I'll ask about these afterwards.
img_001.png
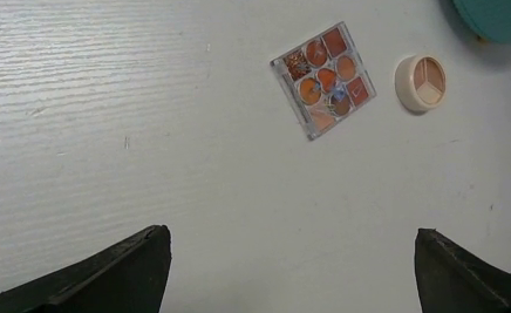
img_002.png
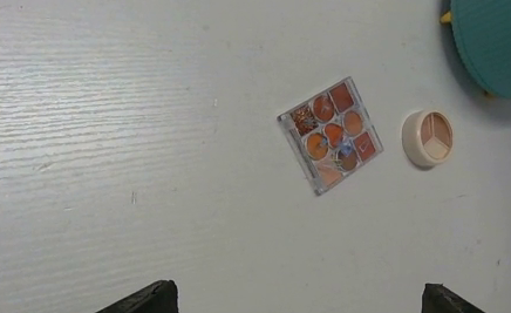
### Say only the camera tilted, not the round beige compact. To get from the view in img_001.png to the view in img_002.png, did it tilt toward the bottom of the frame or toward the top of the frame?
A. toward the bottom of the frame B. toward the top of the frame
B

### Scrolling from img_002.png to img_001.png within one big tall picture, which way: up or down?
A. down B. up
A

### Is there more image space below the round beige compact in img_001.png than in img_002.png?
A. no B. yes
B

